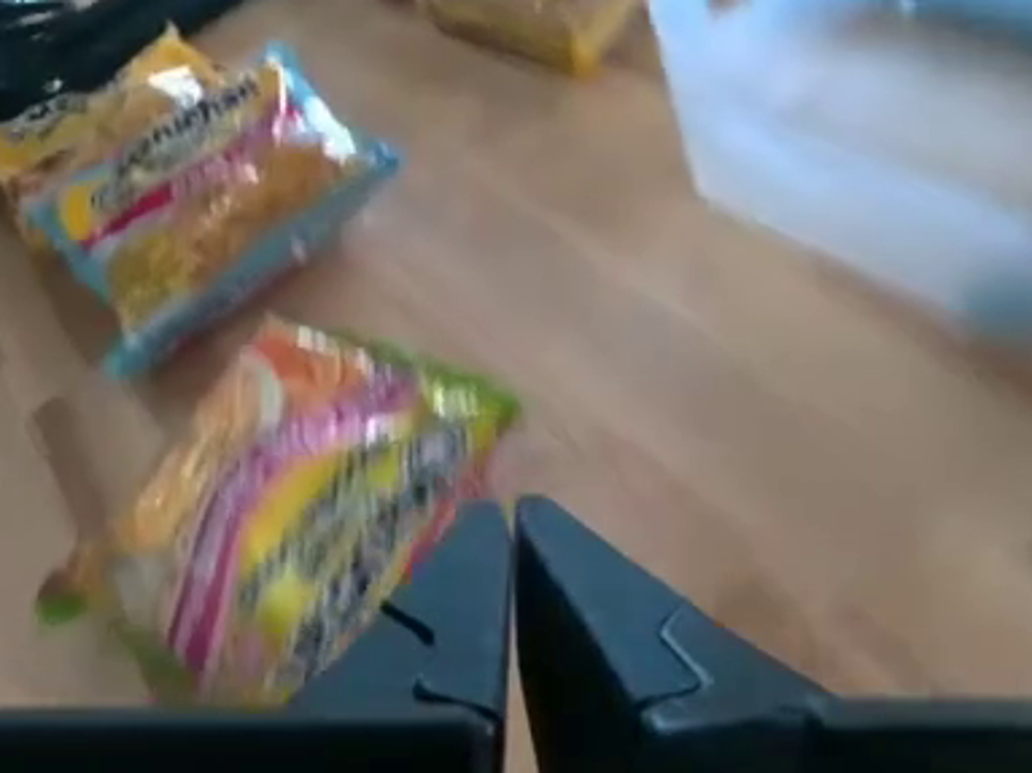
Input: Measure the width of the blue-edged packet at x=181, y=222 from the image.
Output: Close to 12.8 cm.
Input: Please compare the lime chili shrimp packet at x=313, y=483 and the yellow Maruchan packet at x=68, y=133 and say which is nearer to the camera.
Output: The lime chili shrimp packet is nearer.
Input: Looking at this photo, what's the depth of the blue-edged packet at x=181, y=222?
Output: Approximately 36.0 cm.
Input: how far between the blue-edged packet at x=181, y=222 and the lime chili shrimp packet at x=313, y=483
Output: Somewhere around 14.4 cm.
